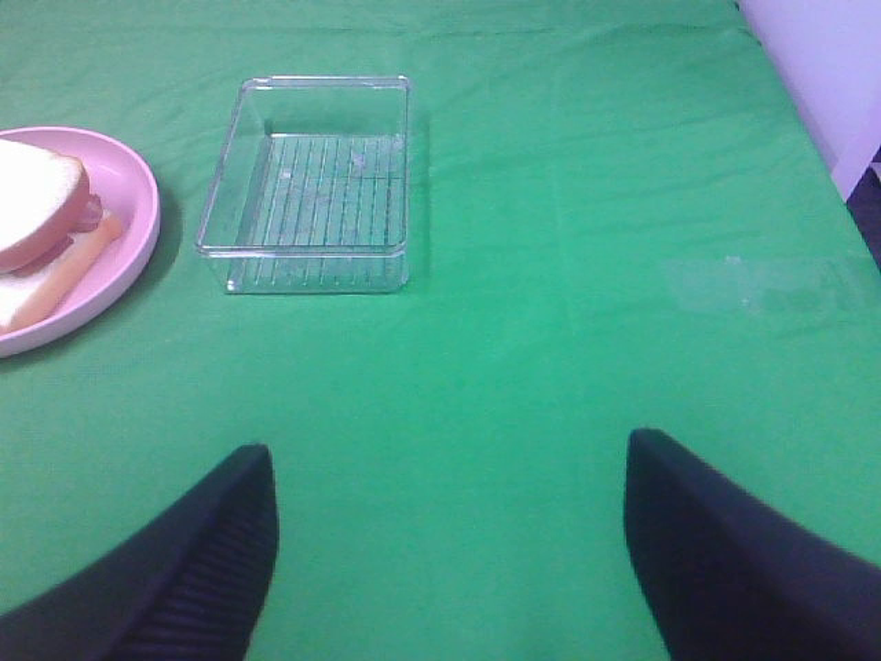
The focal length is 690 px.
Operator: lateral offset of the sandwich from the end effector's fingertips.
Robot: left 0.235 m
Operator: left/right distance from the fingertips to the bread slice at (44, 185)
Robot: left 0.248 m
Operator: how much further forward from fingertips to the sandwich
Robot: 0.331 m
